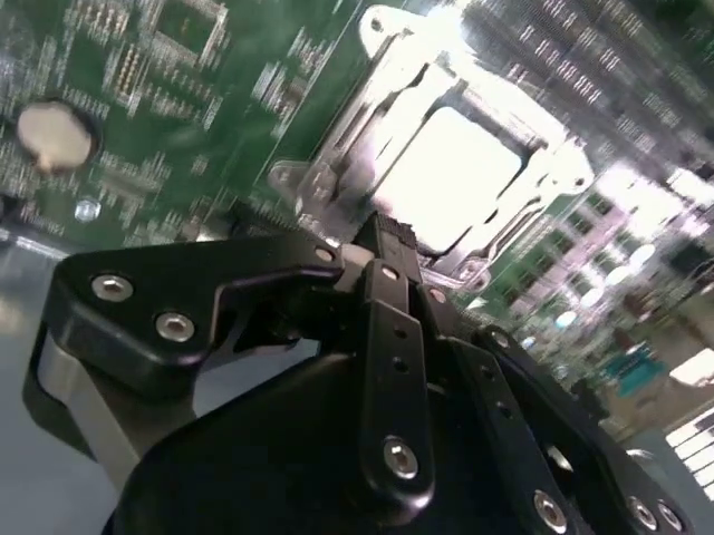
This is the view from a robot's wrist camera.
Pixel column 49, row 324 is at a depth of 2.8 inches.
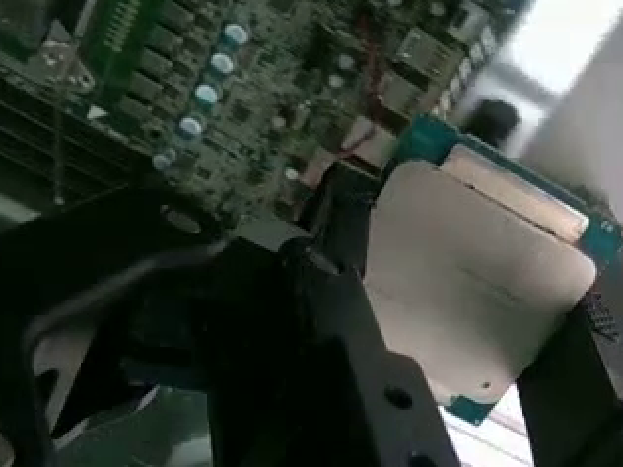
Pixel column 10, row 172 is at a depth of 13.7 inches.
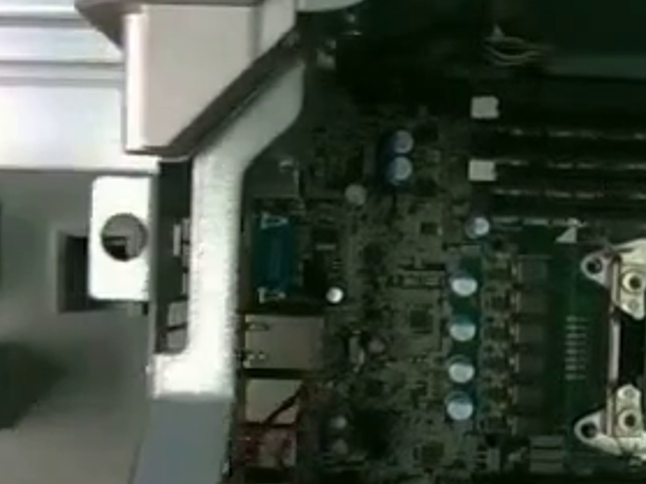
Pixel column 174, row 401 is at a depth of 7.1 inches.
